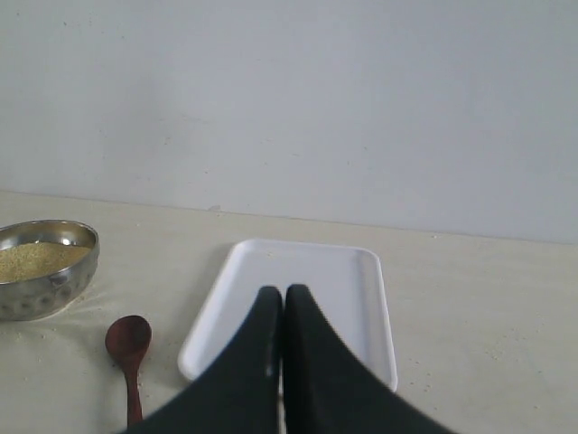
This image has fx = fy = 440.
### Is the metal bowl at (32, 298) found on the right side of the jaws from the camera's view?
nope

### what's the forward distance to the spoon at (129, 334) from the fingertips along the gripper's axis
About 25.6 cm.

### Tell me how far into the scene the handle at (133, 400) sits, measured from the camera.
Its depth is about 36.5 cm.

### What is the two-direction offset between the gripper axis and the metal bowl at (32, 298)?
In the gripper frame, pointing the fingers straight at the metal bowl at (32, 298) calls for a shift of 24.0 cm left and 16.9 cm down.

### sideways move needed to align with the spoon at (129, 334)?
From here, 14.7 cm left.

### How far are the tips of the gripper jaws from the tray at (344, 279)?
roughly 44.1 cm

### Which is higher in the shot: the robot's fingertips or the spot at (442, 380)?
In the shot, the robot's fingertips appear higher than the spot at (442, 380).

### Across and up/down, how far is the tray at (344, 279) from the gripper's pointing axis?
The alignment correction needed for the tray at (344, 279) in the end effector's frame is 7.6 cm right and 21.4 cm down.

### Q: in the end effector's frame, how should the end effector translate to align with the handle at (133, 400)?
12.2 cm left and 20.9 cm down in the tool frame.

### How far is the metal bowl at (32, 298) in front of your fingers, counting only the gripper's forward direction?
Around 27.2 cm to go.

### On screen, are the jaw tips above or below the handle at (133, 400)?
The jaw tips appear above the handle at (133, 400) in the image.

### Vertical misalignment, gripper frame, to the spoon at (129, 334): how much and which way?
Jog 20.0 cm down.

